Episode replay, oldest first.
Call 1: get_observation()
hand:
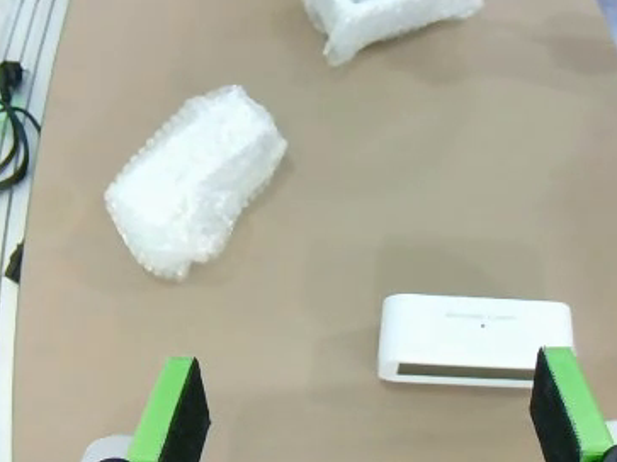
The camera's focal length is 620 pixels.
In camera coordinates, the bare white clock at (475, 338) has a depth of 0.398 m.
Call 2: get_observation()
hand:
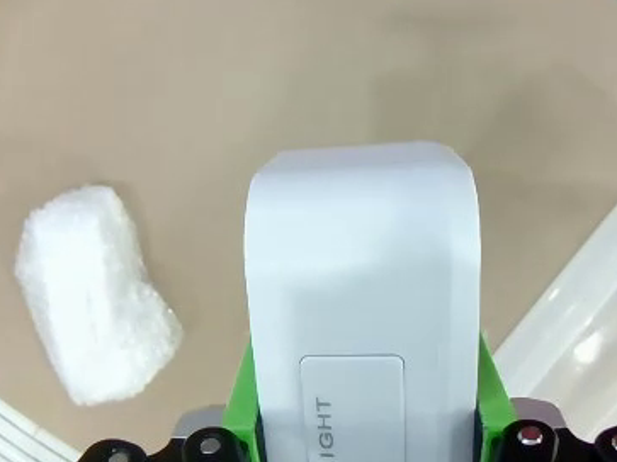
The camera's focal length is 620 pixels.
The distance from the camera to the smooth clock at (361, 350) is 0.113 m.
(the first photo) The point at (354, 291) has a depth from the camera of 0.494 m.
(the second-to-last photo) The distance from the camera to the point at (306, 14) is 0.619 m.
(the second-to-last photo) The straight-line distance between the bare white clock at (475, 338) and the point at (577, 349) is 0.121 m.
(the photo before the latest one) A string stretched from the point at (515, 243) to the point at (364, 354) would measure 0.157 m.
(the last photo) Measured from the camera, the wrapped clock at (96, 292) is 0.410 m away.
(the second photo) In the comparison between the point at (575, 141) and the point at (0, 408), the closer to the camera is the point at (575, 141).
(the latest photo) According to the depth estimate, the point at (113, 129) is 0.458 m from the camera.
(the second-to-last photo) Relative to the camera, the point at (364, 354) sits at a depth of 0.472 m.
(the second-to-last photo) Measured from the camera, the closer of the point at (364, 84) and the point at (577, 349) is the point at (577, 349).
